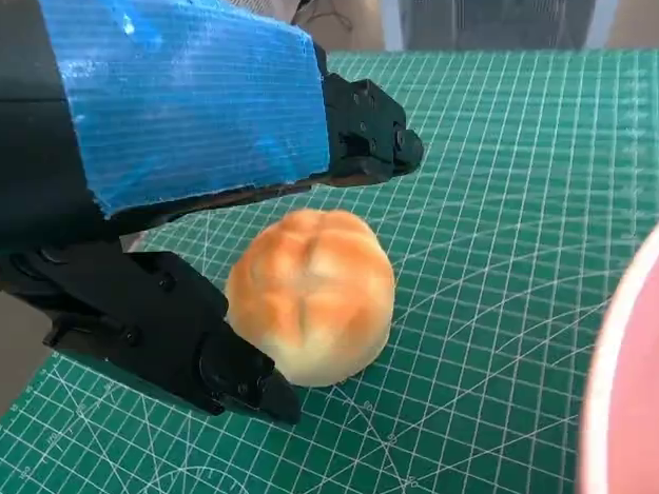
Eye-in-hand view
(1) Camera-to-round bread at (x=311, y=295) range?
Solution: 5.9in
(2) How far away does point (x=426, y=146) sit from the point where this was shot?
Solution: 9.9in
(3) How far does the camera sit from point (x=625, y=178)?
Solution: 8.0in
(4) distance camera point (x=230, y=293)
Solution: 6.7in
